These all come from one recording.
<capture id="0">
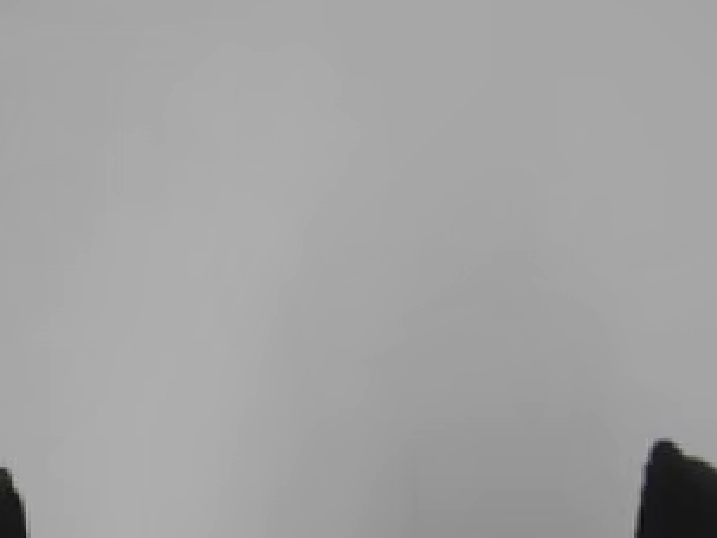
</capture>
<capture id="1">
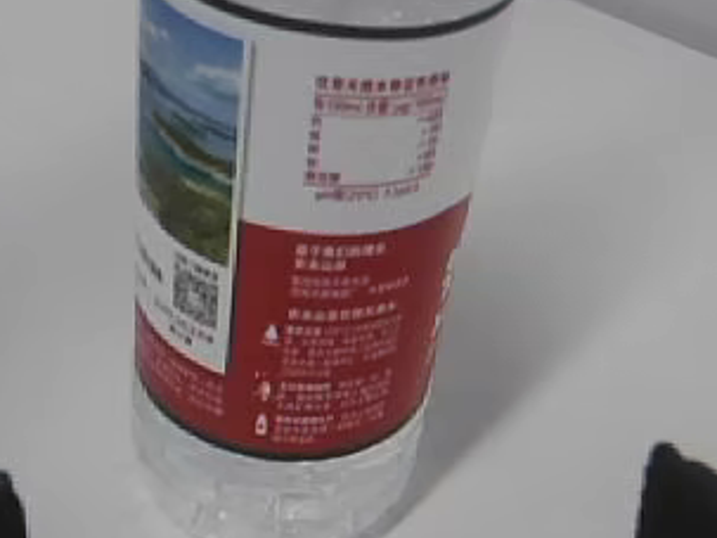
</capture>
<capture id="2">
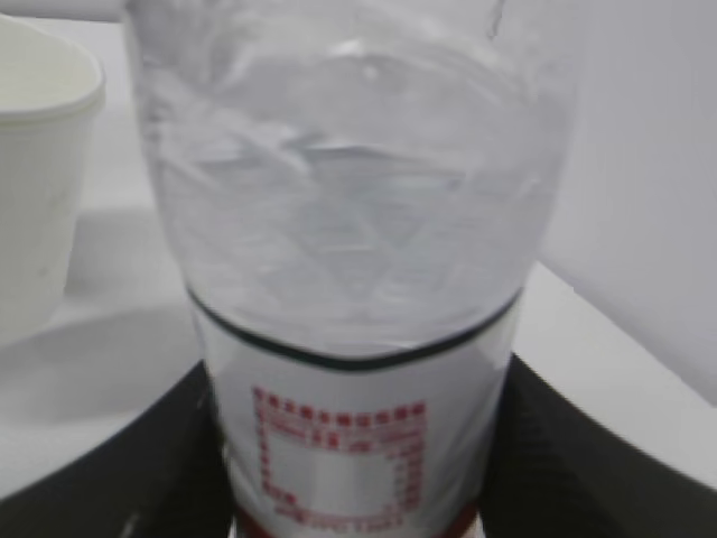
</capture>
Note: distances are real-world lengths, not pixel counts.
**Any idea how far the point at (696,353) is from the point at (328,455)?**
32.4 centimetres

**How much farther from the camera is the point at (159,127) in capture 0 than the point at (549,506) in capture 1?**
18.3 centimetres

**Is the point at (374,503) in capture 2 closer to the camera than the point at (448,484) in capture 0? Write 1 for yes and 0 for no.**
1

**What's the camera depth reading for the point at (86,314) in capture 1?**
30.4 centimetres

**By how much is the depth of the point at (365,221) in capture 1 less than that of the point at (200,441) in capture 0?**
18.5 centimetres

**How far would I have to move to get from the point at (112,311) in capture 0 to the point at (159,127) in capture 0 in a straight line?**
8.7 centimetres

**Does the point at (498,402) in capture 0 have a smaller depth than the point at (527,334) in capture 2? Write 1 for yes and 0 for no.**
0

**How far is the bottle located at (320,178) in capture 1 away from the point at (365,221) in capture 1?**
1.2 centimetres

